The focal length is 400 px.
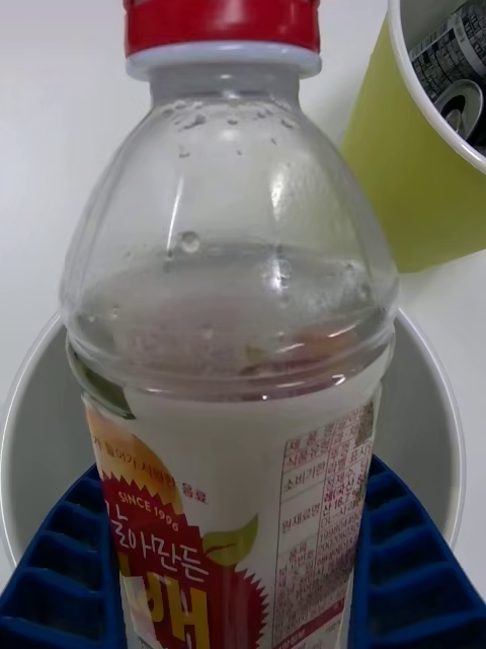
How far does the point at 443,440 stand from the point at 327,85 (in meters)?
0.40

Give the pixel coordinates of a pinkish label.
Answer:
(244, 528)

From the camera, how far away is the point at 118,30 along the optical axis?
41.9 cm

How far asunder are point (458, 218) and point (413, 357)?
12.3 centimetres

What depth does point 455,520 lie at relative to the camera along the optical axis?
17.3cm

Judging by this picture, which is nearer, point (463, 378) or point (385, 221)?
point (385, 221)

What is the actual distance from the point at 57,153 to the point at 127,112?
0.273 feet

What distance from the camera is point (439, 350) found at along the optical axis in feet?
1.37

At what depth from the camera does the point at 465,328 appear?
1.377ft

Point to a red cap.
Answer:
(220,27)

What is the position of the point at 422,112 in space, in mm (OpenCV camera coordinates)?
(91, -108, 199)

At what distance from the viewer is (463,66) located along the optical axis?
0.29 m

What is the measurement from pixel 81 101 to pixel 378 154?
1.027 feet

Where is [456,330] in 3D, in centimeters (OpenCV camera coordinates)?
(22.7, 0.4, 41.9)

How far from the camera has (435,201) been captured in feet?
0.82

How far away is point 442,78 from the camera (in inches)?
11.67

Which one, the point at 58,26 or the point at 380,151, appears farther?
the point at 58,26

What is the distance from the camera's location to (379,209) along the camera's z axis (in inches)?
12.19

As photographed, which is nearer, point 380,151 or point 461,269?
point 380,151
